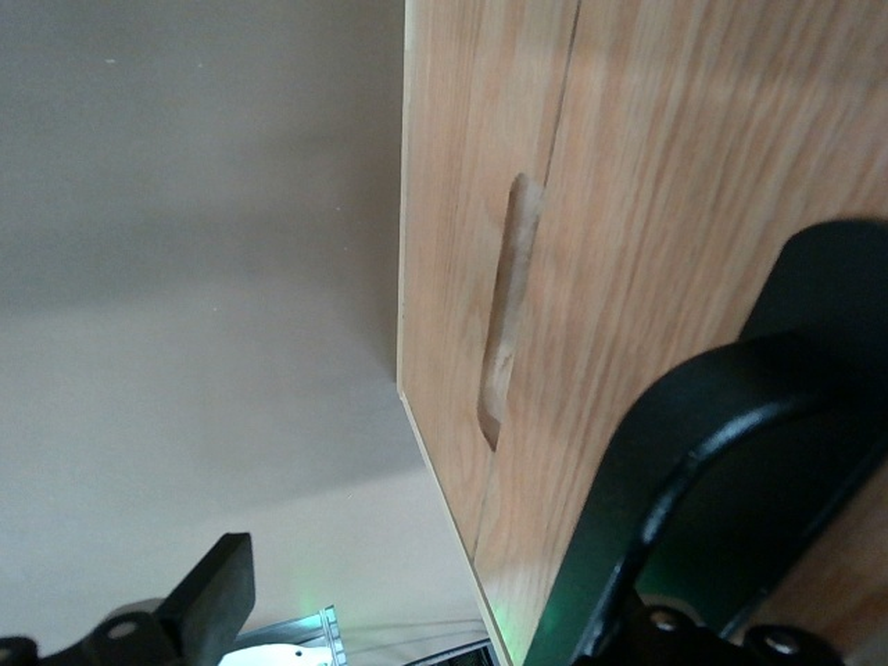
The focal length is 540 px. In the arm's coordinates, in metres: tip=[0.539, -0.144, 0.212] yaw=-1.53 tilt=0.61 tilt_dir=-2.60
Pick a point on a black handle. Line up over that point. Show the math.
Black handle: pixel (722, 443)
Where the gripper would land: (310, 215)
Gap right in the image ≈ 0.037 m
Gap up in the image ≈ 0.083 m, ignoring height (the point only appears below the landing spot because of the viewpoint)
Image right, in the arm's axes = (cos(yaw), sin(yaw)) = (cos(-1.53), sin(-1.53)) = (0.041, -0.999)
Image up, in the arm's axes = (-sin(yaw), cos(yaw)) = (0.999, 0.041)
Move = gap right × image right + gap up × image up = 0.037 × (0.041, -0.999) + 0.083 × (0.999, 0.041) = (0.084, -0.034) m
Goal = tip + move = (0.539, -0.144) + (0.084, -0.034) = (0.623, -0.178) m
Length of the move = √(0.084² + (-0.034)²) = 0.091 m
Already lined up (within 0.02 m)? 0.091 ≥ 0.02, so no
